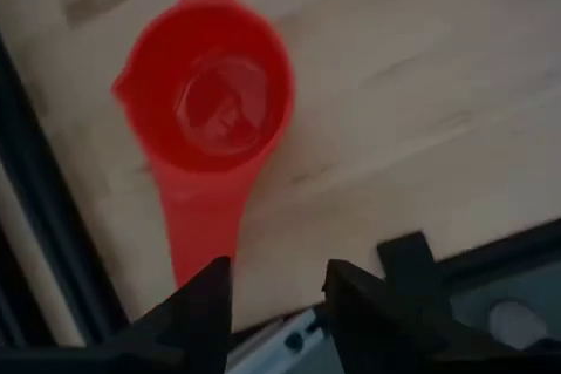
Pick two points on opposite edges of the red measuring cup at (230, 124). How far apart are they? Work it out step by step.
Physical span: about 7.1 cm
Edge pixels: (147, 153), (293, 103)
Apparent span = sqrt((293 - 147)^2 + (153 - 103)^2) = 154 px
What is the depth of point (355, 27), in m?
0.194
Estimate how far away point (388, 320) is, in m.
0.068
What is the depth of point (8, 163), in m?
0.222
